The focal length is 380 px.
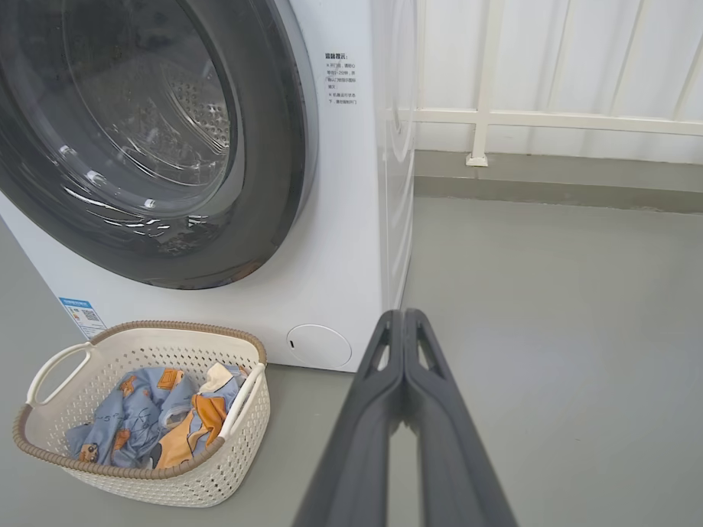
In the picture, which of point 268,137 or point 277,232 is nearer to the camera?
point 268,137

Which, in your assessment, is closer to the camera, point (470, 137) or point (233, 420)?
point (233, 420)

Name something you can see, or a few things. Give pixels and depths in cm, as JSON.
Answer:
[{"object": "white railing", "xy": [636, 123], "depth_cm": 97.7}]

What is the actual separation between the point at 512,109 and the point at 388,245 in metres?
0.84

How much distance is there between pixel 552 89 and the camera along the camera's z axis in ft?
3.29

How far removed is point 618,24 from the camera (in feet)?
2.92

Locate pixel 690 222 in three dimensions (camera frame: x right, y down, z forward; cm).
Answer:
(93.8, -11.4, 93.9)

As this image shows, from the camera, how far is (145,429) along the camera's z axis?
1.761ft

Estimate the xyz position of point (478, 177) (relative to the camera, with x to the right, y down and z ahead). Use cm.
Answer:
(37.3, -25.1, 107.8)

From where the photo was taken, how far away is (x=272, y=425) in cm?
57.3

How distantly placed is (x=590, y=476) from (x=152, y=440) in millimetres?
583

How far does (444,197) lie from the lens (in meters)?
1.14

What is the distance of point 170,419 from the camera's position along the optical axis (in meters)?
0.53

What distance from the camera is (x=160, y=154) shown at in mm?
494

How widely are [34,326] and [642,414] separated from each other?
1.13 m

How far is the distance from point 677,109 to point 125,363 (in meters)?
1.42

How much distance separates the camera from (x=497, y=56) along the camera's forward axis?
1.01 metres

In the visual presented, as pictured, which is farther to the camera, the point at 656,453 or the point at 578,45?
the point at 578,45
